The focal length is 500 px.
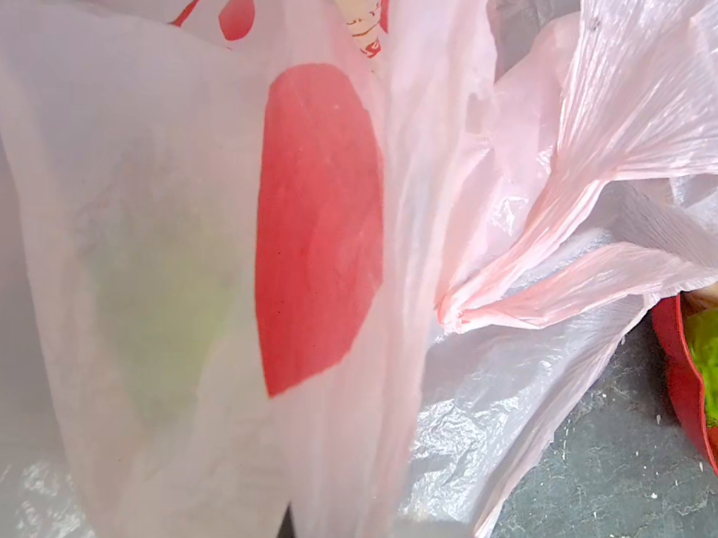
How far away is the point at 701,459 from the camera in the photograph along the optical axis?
1.330 ft

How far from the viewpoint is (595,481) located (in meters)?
0.345

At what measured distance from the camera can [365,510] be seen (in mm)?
77

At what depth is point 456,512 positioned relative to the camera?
0.257 metres

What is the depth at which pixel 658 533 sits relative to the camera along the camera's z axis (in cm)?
37.3

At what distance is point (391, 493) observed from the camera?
0.079 m

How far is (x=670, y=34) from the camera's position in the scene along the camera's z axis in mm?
165
